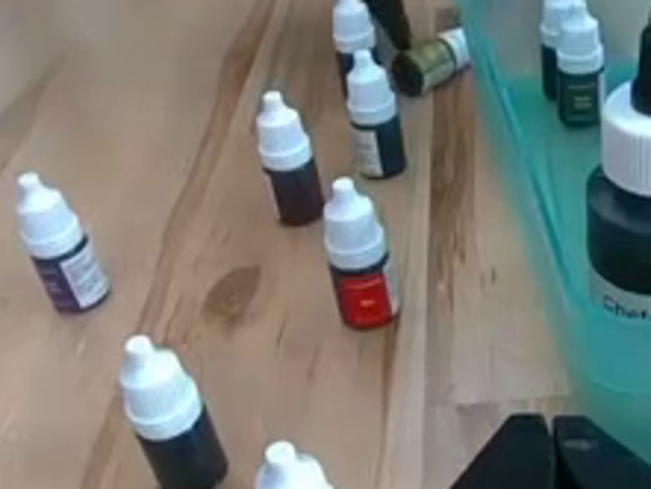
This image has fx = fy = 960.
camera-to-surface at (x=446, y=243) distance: 32.8 cm
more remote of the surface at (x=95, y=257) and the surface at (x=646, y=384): the surface at (x=95, y=257)
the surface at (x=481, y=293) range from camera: 30.2 cm
